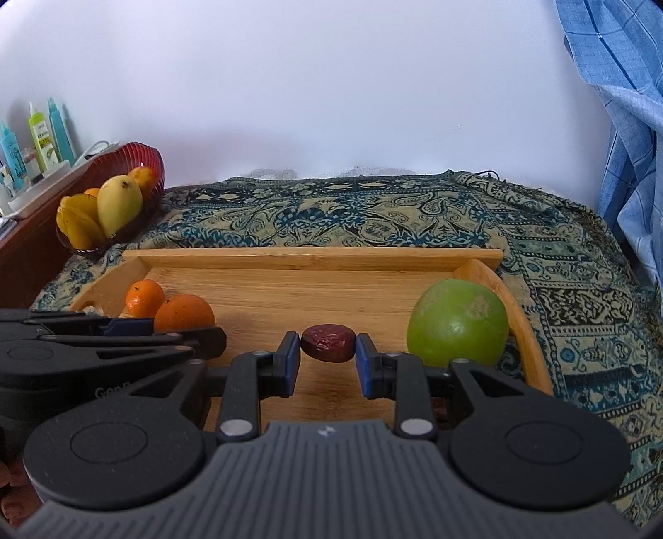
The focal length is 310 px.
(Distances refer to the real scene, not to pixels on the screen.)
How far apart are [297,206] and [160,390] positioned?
31.9cm

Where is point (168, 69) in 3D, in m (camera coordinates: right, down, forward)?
(-0.303, -0.368, 0.443)

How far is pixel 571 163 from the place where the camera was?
408mm

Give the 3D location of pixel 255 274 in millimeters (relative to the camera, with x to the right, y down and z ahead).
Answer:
(-62, 9, 263)

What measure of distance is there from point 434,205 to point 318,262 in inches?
7.03

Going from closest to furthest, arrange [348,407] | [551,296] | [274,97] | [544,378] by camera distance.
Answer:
[544,378] < [348,407] < [551,296] < [274,97]

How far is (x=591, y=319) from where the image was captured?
0.607ft

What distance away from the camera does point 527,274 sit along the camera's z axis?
236mm

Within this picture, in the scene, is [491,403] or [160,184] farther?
[160,184]

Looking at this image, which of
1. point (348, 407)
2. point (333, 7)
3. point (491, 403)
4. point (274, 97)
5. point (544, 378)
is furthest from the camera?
point (274, 97)

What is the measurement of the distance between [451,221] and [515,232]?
0.075m

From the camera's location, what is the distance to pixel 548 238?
0.277 meters

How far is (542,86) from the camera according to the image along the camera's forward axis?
13.73 inches

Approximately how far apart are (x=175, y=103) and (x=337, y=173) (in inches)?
13.82

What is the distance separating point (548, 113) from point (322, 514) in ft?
1.897

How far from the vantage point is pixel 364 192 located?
1.310ft

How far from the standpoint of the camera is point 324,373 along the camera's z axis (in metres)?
0.183

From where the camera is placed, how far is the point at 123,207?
34.2 cm

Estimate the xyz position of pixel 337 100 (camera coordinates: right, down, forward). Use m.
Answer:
(0.015, -0.263, 0.450)

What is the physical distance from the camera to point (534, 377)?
0.415 ft

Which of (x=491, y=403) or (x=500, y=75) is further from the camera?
(x=500, y=75)

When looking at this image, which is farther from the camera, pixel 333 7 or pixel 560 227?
pixel 333 7

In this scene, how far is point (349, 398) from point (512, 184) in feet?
1.275
